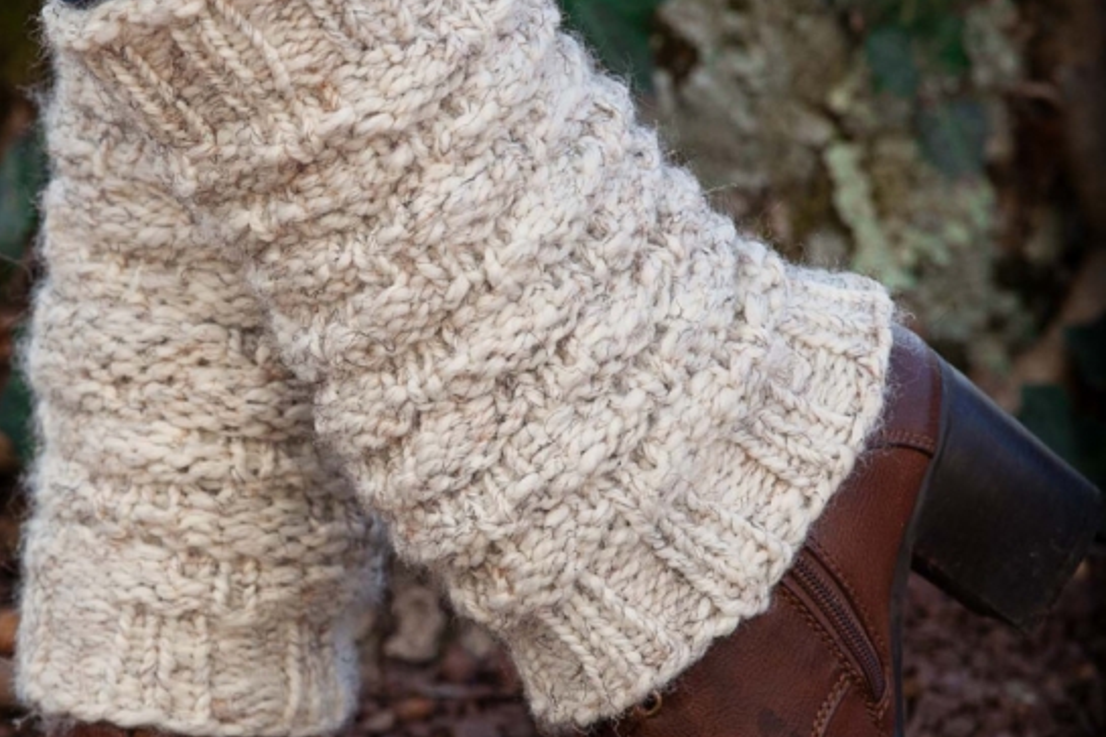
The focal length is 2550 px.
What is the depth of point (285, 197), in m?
0.69
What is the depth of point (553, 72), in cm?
71.0
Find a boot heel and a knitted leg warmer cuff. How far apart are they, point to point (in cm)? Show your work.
Boot heel: pixel (999, 512), depth: about 79.3 cm
Knitted leg warmer cuff: pixel (494, 269), depth: about 69.1 cm
Offset across the image: about 17.8 cm
Depth offset = 79.3 - 69.1 = 10.2 cm
Straight-line distance = sqrt(offset across the image^2 + depth offset^2) = sqrt(17.8^2 + 10.2^2) = 20.5 cm
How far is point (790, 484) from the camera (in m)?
0.74
